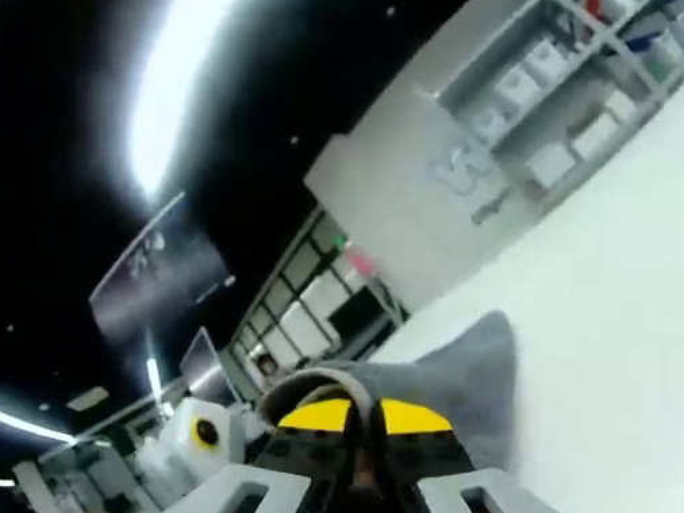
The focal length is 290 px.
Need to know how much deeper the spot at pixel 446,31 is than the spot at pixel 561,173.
0.48 m
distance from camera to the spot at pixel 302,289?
4.85 m
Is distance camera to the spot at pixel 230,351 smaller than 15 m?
yep
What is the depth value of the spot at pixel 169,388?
4.24 m
